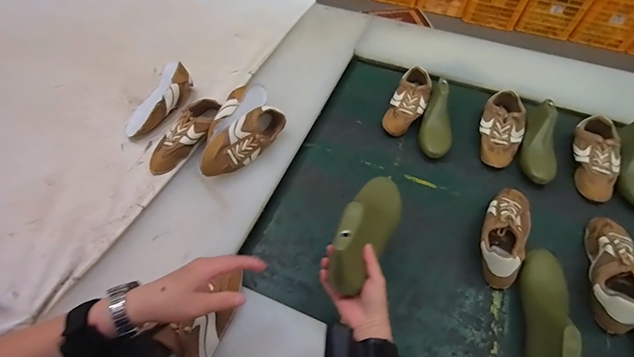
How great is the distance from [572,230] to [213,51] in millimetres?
1125

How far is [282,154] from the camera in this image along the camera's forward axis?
0.792 meters

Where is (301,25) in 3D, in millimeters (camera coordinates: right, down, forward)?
(-57, -568, 1170)

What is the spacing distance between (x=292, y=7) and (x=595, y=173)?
3.641ft

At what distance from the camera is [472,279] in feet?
2.147

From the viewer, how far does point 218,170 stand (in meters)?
0.715

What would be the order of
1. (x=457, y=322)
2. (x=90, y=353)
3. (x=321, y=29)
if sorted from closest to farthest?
(x=90, y=353)
(x=457, y=322)
(x=321, y=29)

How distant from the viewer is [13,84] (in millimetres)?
933

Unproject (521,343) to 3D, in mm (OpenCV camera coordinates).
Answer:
(382, 309, 597)

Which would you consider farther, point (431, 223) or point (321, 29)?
point (321, 29)

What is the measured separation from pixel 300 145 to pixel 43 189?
60.3 centimetres

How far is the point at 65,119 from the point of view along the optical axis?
863 millimetres

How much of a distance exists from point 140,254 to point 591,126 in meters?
1.183

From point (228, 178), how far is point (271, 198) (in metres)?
0.111

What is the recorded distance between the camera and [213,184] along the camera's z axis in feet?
2.376

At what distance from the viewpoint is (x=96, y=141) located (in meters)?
0.787

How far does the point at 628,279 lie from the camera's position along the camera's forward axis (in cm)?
61.9

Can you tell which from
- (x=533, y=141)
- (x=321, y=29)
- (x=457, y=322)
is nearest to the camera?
(x=457, y=322)

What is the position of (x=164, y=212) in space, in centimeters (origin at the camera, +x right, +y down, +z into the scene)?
(-32.9, 7.4, 67.3)

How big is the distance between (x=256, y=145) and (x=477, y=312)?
0.586 metres

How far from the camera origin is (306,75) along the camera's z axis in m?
1.003

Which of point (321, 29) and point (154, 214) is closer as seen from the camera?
point (154, 214)

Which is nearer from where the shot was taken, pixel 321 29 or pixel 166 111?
pixel 166 111
